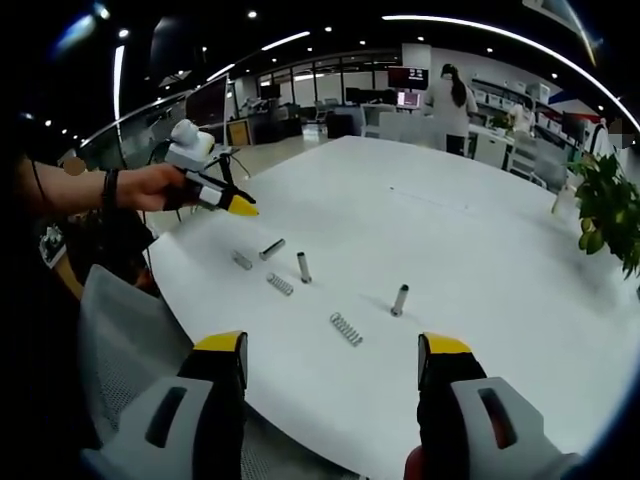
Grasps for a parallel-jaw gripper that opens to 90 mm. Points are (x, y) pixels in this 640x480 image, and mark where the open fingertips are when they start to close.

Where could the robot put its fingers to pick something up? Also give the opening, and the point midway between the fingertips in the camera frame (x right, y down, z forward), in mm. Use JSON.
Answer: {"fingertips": [[398, 285], [401, 320]], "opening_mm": 57, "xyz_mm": [96, 77, 266]}

